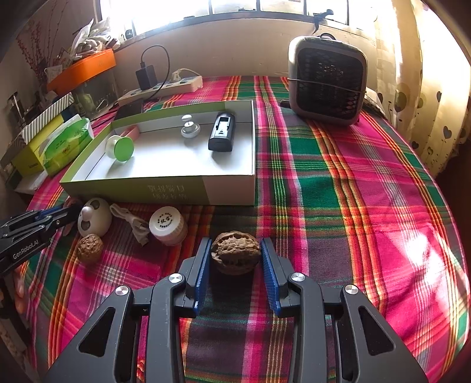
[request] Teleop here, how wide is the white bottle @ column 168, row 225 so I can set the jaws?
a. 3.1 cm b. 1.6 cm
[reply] a. 3.1 cm
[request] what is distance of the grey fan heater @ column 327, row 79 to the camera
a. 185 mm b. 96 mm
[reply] a. 185 mm
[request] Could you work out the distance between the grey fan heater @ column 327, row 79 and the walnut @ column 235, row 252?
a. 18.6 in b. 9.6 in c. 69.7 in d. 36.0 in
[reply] b. 9.6 in
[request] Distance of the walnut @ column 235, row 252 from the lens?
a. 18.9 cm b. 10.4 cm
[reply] b. 10.4 cm
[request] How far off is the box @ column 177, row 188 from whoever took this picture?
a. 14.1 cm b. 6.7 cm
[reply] a. 14.1 cm
